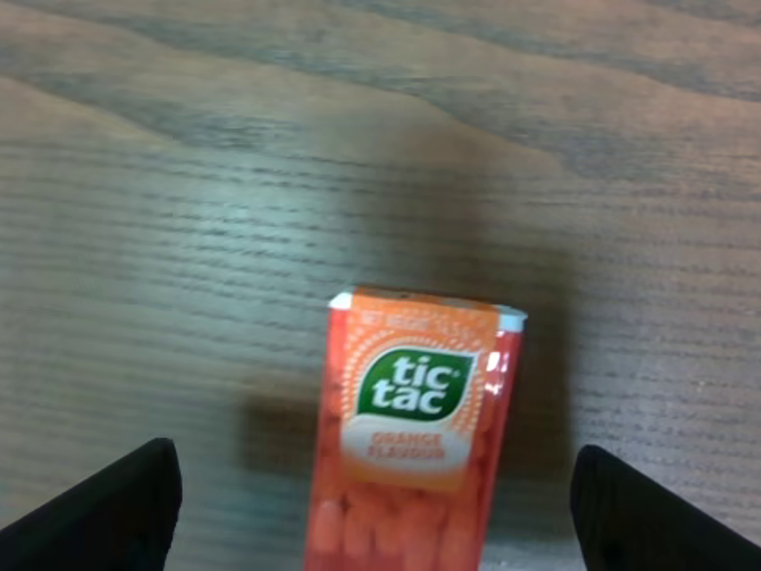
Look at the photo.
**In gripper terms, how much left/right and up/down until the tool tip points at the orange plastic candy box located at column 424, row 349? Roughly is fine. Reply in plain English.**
1 cm right and 2 cm up in the end effector's frame.

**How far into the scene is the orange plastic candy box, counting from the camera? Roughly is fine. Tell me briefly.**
Depth: 10 cm.

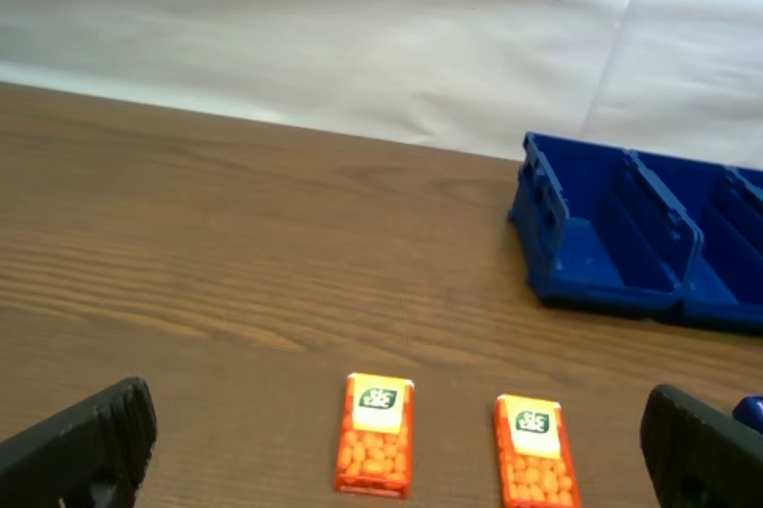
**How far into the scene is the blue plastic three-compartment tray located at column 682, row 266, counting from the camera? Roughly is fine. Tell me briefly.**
Depth: 36 cm.

